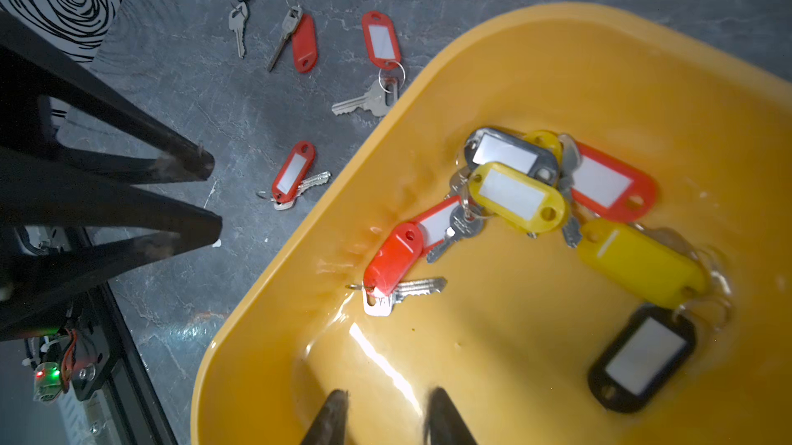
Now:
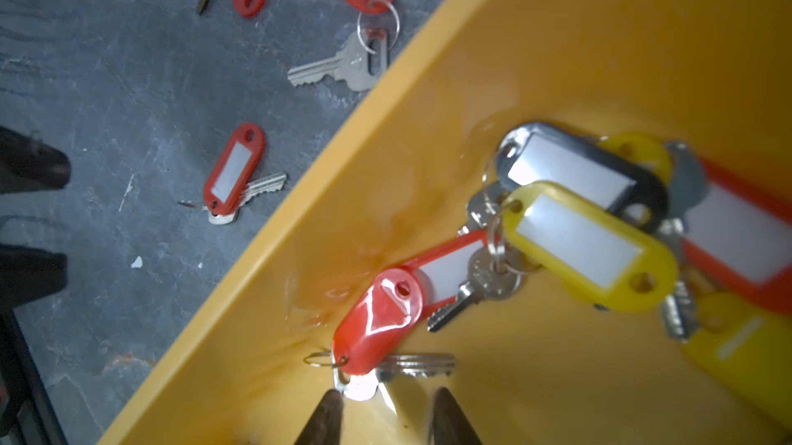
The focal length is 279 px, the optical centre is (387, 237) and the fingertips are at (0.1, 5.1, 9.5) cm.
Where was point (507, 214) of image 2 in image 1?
[472, 183]
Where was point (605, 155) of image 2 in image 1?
[525, 144]
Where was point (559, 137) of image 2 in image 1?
[499, 135]
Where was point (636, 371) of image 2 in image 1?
[554, 273]
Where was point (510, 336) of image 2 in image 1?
[478, 261]
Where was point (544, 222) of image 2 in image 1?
[493, 185]
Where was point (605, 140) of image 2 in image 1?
[526, 135]
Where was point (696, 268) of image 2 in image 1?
[582, 206]
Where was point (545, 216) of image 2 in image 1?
[494, 182]
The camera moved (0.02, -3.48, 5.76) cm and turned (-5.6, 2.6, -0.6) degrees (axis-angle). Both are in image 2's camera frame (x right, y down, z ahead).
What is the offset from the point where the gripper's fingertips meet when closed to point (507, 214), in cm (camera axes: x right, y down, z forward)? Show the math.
In image 1: (472, 183)
Lens distortion: small
With the camera's turn undone = (472, 183) rotated by (5.6, -2.6, 0.6) degrees = (461, 156)
Shift in y = 156 - 214 = -58 px
Pixels from centre = 156 - 237 = -81 px
Depth = (focal length * move down - pixels from centre * move ahead) / shift = (279 * (-3.48) - (-81) * 5.76) / (-58) = (-970.92 - (-466.56)) / (-58) = -504.36 / (-58) = 8.7 cm
Right of the camera = (x - centre x) * depth / focal length = (507 - 387) * 8.7 / 279 = 3.7 cm
Down from the camera = (y - centre y) * depth / focal length = (214 - 237) * 8.7 / 279 = -0.7 cm
Offset = (right, down, depth) - fingertips = (3.7, -0.7, 8.7) - (0.1, 5.1, 9.5) = (3.6, -5.8, -0.8) cm
Would the fingertips close on that exact spot? no
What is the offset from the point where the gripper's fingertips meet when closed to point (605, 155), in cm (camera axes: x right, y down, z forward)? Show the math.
In image 1: (525, 144)
Lens distortion: small
With the camera's turn undone = (525, 144) rotated by (5.6, -2.6, 0.6) degrees = (516, 116)
Shift in x = 516 - 605 = -89 px
Pixels from centre = 516 - 387 = 129 px
Depth = (focal length * move right - pixels from centre * move ahead) / shift = (279 * 0.02 - 129 * 5.76) / (-89) = (5.58 - 743.04) / (-89) = -737.46 / (-89) = 8.3 cm
Right of the camera = (x - centre x) * depth / focal length = (605 - 387) * 8.3 / 279 = 6.5 cm
Down from the camera = (y - centre y) * depth / focal length = (155 - 237) * 8.3 / 279 = -2.4 cm
Offset = (right, down, depth) - fingertips = (6.5, -2.4, 8.3) - (0.1, 5.1, 9.5) = (6.4, -7.5, -1.2) cm
Would the fingertips close on that exact spot? no
